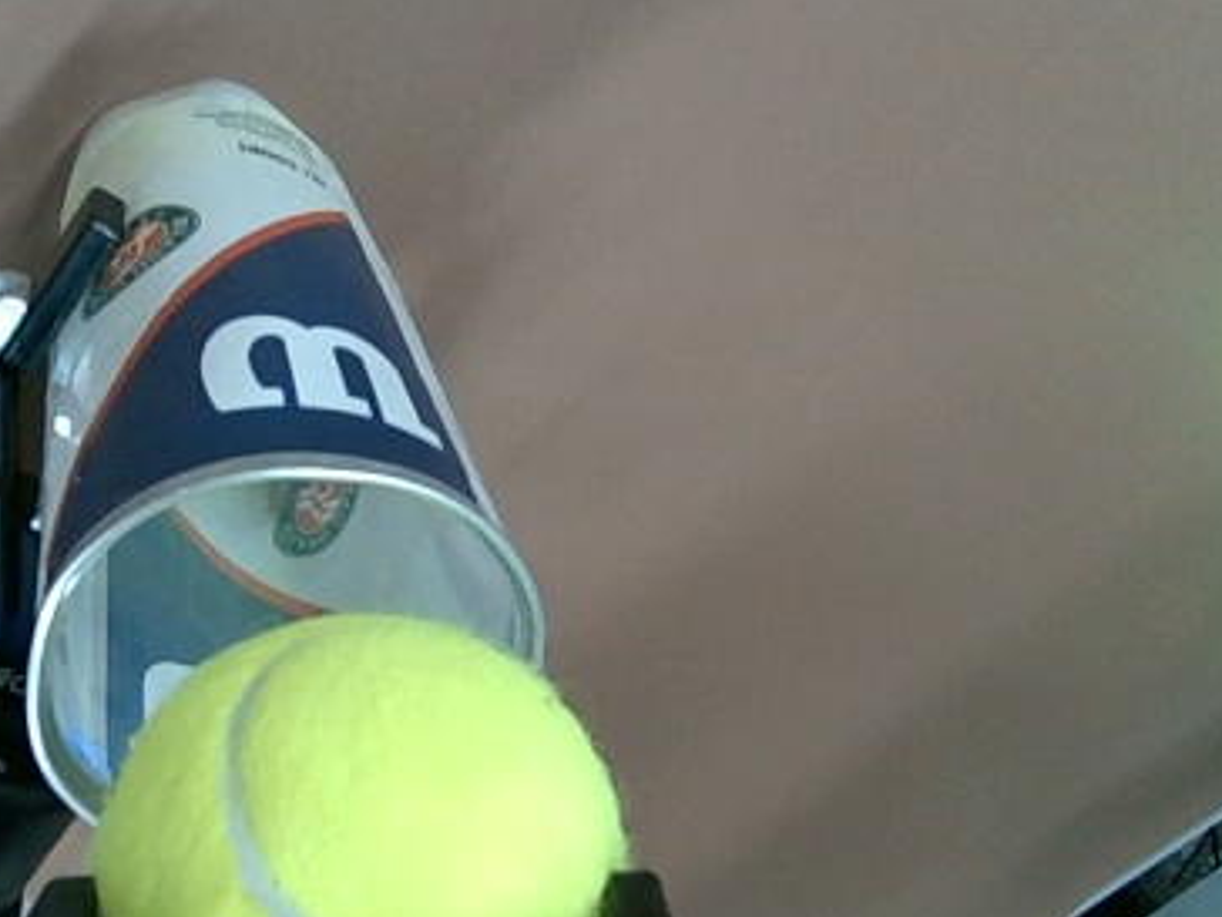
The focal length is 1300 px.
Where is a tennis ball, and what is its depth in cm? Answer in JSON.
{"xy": [357, 905], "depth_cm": 13.2}
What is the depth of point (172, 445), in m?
0.181
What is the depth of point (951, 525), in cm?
52.0
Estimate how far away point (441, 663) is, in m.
0.150
